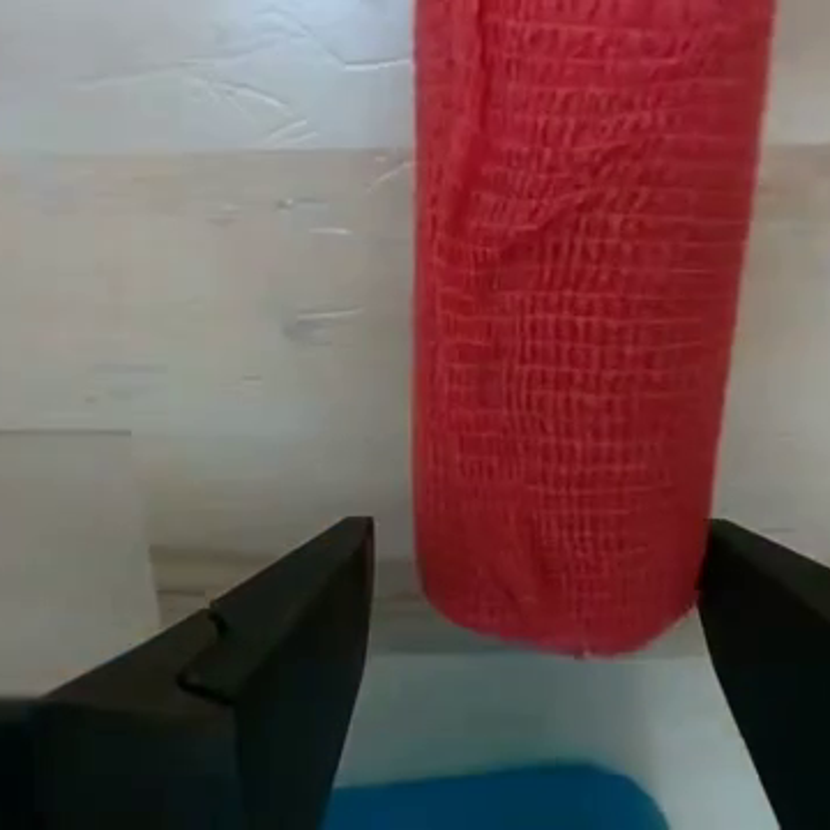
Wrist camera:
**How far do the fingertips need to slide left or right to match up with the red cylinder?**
Just about 0.004 metres to the right.

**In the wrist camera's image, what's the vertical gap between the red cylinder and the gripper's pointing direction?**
The red cylinder is 0.039 metres up.

